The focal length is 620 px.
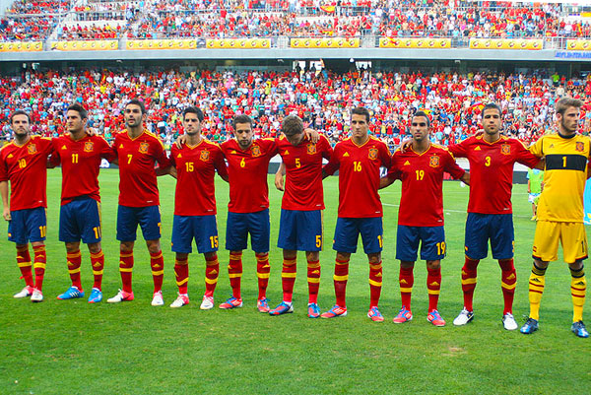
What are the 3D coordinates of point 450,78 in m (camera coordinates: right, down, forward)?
(9.78, -7.51, 39.31)

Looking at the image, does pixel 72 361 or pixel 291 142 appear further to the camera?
pixel 291 142

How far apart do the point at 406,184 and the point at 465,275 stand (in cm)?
125

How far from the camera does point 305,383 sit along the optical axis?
17.1 ft

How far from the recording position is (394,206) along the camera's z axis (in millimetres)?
19281

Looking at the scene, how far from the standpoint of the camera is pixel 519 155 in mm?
6891

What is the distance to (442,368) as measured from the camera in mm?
5578

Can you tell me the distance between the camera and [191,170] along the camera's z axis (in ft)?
24.8

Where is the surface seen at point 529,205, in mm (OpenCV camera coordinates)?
(7551, 254, 20125)

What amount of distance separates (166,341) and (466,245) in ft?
11.3

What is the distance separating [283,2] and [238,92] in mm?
9081

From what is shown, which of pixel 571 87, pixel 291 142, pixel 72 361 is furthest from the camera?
pixel 571 87

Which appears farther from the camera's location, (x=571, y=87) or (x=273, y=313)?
(x=571, y=87)

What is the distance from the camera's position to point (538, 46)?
3731 cm

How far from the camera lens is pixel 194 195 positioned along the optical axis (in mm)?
7566

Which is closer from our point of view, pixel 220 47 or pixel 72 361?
pixel 72 361

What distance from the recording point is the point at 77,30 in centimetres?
4503

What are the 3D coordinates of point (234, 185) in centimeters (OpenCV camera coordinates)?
(-73, -14, 751)

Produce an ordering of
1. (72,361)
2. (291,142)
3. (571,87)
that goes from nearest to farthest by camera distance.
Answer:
(72,361) → (291,142) → (571,87)

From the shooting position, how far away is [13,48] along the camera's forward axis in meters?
43.8

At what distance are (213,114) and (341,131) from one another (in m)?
8.42

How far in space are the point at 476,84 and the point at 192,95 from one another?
59.3 ft

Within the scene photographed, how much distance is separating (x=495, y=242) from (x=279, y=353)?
273cm
